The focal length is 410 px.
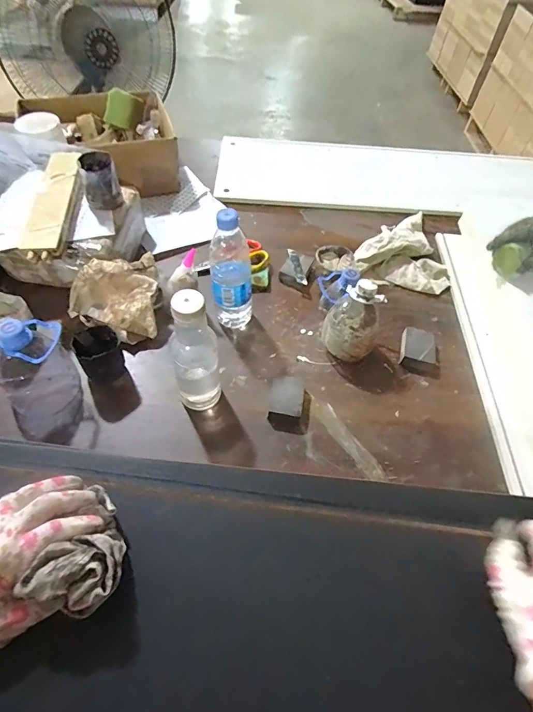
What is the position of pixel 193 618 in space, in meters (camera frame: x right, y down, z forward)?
(-0.063, 0.225, 0.350)

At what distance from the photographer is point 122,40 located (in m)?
1.04

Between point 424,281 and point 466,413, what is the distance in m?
0.27

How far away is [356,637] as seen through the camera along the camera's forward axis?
35.1 centimetres

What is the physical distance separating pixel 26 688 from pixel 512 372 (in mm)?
713

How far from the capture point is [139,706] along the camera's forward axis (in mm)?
319

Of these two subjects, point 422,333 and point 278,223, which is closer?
point 422,333

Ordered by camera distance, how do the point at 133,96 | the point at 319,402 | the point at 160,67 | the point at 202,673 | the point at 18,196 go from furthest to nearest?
the point at 160,67
the point at 133,96
the point at 18,196
the point at 319,402
the point at 202,673

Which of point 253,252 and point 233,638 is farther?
point 253,252

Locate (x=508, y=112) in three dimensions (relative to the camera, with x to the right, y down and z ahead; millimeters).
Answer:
(1241, -1249, 2090)

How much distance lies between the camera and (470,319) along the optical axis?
735mm

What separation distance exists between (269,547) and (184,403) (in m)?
0.29

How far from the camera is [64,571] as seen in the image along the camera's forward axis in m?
0.30

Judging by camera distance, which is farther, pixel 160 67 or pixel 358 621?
pixel 160 67

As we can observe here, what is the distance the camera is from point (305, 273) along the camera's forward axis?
765 mm

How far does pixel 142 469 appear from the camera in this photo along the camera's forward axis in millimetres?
418

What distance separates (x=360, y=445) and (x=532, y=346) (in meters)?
0.34

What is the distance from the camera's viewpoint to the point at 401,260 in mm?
794

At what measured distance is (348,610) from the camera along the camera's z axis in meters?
0.36

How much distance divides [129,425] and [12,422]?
0.17 metres

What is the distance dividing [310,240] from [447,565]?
662 mm

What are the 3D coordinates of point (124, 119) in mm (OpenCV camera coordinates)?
(-312, -519, 895)

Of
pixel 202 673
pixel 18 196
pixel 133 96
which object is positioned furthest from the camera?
pixel 133 96
